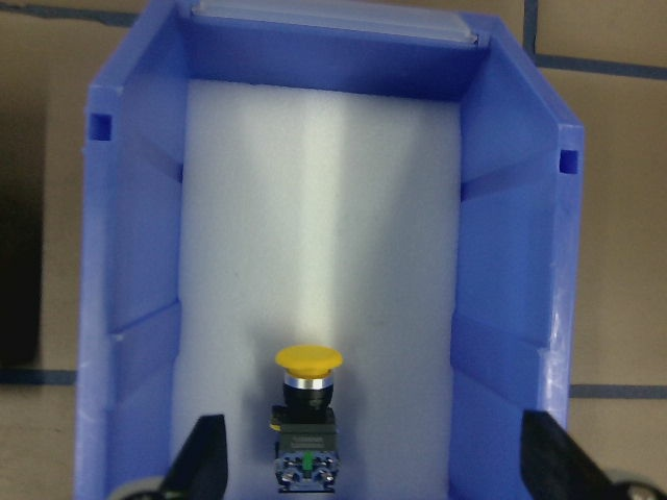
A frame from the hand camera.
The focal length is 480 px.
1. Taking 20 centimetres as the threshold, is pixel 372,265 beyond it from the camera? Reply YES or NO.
YES
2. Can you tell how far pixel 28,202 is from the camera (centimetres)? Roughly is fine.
about 32 centimetres
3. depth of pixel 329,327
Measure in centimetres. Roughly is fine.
about 30 centimetres
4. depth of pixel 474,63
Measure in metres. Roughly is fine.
about 0.29 metres
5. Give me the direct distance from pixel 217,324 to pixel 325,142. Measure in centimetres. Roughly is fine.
about 13 centimetres
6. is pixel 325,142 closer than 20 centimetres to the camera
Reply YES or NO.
NO
